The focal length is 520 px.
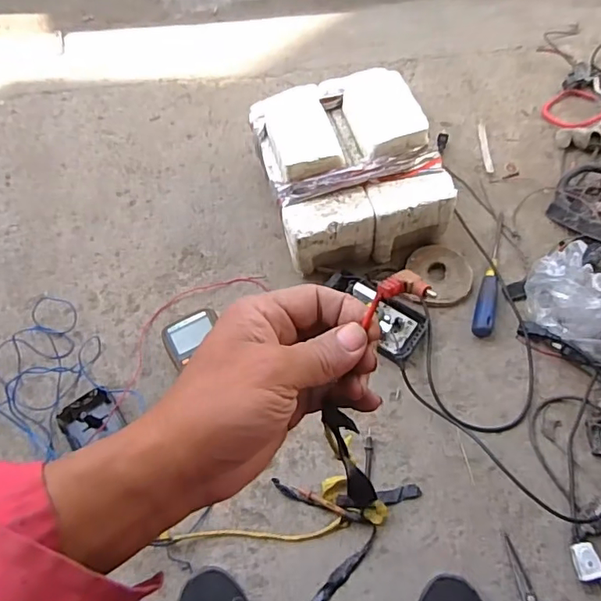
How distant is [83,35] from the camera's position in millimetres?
1211

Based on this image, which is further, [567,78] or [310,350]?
[567,78]

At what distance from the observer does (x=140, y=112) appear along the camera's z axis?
1040 mm

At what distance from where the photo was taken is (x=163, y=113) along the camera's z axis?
3.397ft

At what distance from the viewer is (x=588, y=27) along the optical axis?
1.048 m

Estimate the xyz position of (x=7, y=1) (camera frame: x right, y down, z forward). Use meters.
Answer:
(-0.738, -0.754, 1.313)

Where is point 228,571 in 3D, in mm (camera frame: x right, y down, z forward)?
(-90, 340, 653)

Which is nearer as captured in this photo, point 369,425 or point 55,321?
point 369,425

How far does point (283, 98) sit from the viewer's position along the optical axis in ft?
2.761

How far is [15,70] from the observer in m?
1.138

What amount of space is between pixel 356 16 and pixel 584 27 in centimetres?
47.5

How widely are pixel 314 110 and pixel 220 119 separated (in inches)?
11.43

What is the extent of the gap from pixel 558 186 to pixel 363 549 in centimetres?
66.4

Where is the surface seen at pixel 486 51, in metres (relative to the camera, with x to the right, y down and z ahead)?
(0.379, -0.506, 1.062)

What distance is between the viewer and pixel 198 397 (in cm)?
23.5

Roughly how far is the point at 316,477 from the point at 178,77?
850 millimetres

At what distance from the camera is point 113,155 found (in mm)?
989

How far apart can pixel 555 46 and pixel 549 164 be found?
0.288 metres

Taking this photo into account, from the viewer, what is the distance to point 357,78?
845mm

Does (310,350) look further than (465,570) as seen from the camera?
No

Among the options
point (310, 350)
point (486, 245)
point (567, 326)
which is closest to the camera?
point (310, 350)

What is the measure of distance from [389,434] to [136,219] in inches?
22.03

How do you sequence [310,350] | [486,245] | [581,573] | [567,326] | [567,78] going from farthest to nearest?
1. [567,78]
2. [486,245]
3. [567,326]
4. [581,573]
5. [310,350]
